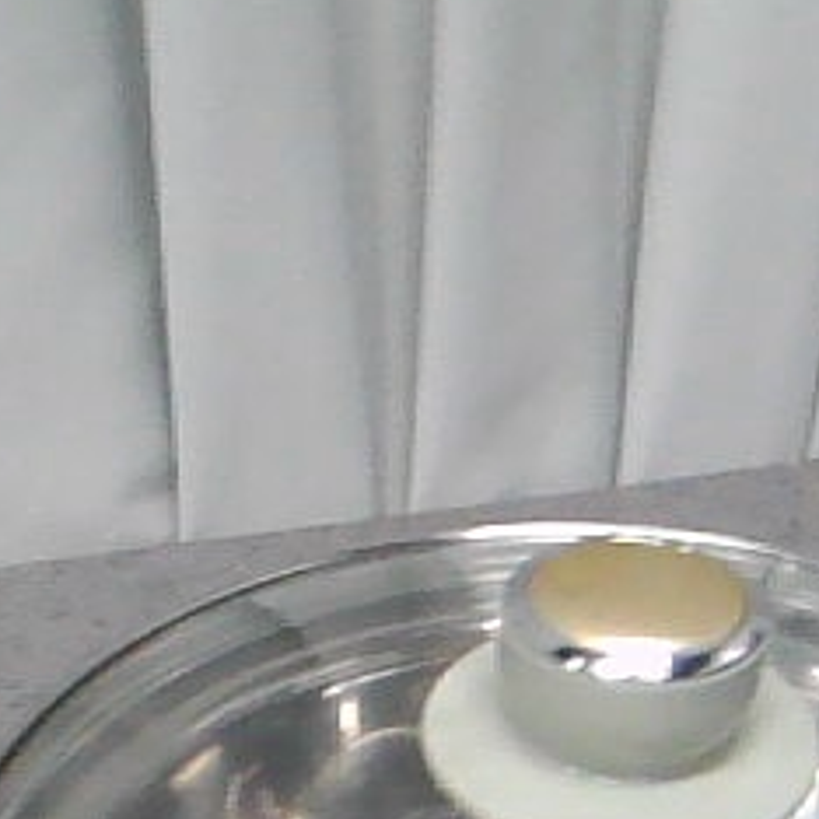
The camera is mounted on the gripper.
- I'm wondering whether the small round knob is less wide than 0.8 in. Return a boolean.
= false
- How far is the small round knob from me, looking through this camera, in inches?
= 10.9
